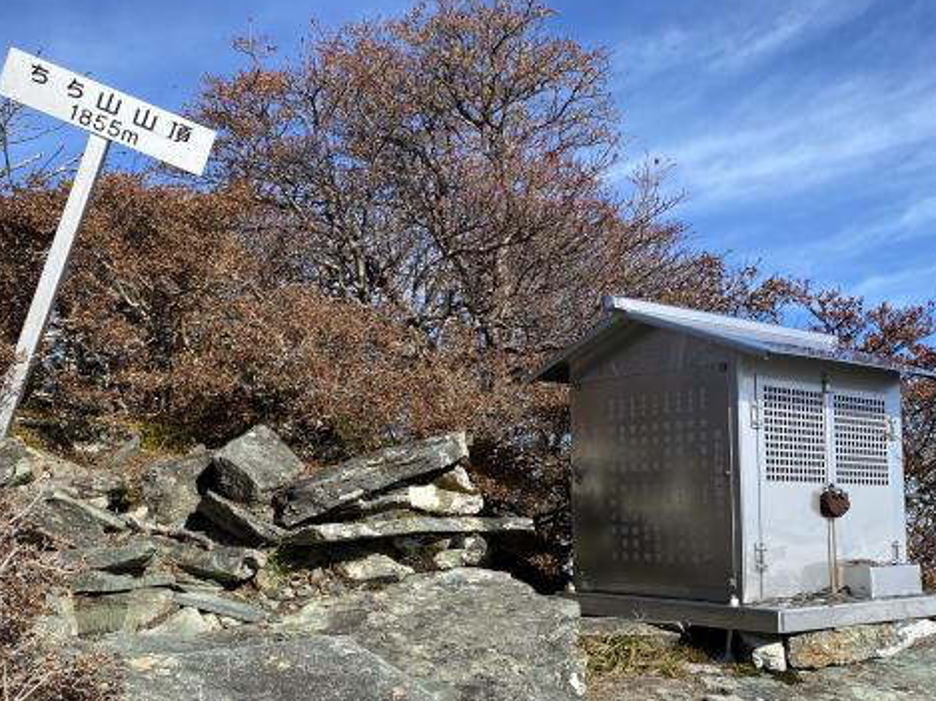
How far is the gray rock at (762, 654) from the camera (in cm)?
620.3
